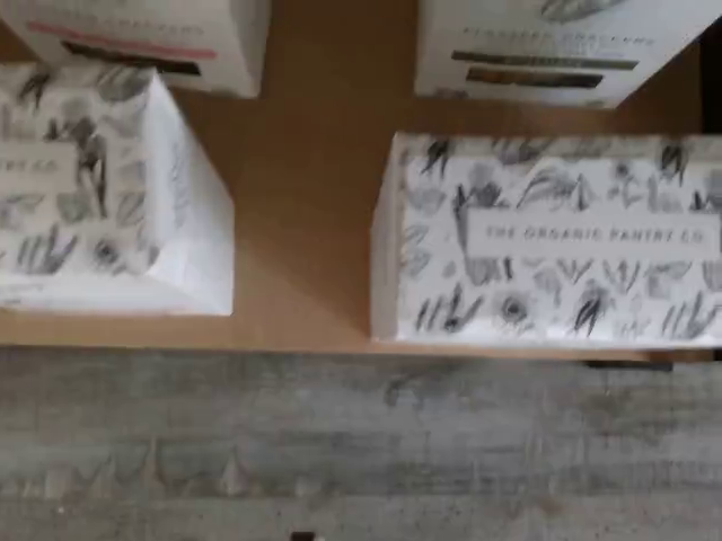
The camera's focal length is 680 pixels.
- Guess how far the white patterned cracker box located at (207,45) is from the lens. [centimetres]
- 33 cm
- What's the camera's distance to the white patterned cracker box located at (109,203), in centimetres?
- 20 cm
